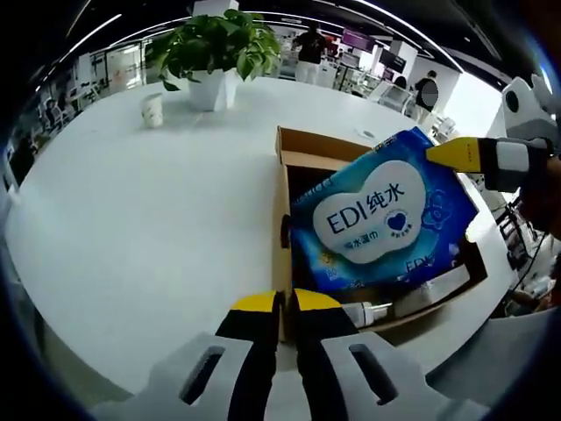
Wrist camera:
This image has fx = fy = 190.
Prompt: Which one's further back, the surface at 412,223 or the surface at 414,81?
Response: the surface at 414,81

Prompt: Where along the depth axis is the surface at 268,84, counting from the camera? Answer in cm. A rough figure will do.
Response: 71 cm

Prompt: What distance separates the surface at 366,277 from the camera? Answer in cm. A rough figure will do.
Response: 14 cm

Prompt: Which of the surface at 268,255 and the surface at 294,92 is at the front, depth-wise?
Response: the surface at 268,255

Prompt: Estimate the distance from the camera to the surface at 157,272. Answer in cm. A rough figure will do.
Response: 17 cm

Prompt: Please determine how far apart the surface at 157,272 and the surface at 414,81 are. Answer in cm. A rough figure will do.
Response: 677 cm

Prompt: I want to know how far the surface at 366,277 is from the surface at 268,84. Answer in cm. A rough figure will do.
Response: 86 cm

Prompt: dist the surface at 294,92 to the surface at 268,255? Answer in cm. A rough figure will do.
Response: 71 cm

